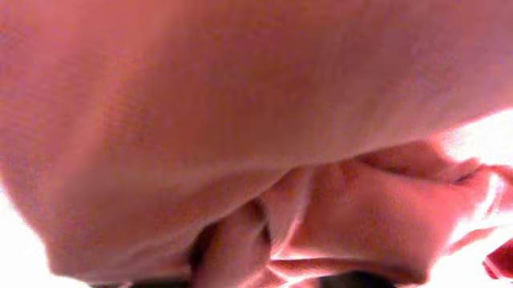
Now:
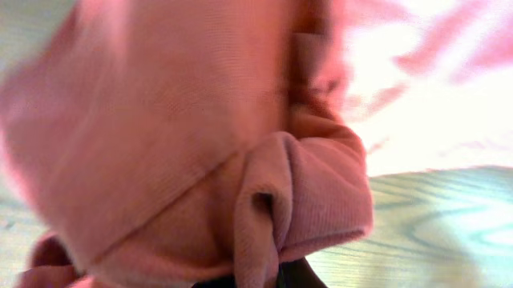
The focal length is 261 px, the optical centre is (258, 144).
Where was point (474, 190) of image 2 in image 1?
out of view
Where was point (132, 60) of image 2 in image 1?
[324, 69]
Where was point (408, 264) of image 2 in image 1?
out of view
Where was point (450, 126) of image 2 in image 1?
out of view
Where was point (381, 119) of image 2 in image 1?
out of view
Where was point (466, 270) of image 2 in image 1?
out of view
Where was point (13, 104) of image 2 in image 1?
out of view
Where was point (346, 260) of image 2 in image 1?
out of view
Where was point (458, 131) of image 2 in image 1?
out of view
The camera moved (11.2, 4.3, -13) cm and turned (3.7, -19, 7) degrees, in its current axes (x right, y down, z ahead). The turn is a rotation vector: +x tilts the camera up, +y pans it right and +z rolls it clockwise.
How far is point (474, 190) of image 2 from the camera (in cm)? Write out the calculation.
Same point in image 1: out of view, so can't triangulate
Estimated depth: about 28.1 cm
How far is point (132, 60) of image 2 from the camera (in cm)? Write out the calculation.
Same point in image 1: (324, 69)
Lens distortion: small
Without the rotation = (324, 69) rotated by (-3.7, 19, -7) degrees = (415, 63)
Disparity in x = 415 - 132 = 283 px
Pixels from centre = 415 - 258 = 157 px
Depth = (focal length * move right - pixels from centre * move ahead) / disparity = (261 * 11.2 - 157 * (-13)) / 283 = (2923.2 - (-2041)) / 283 = 4964.2 / 283 = 17.5 cm
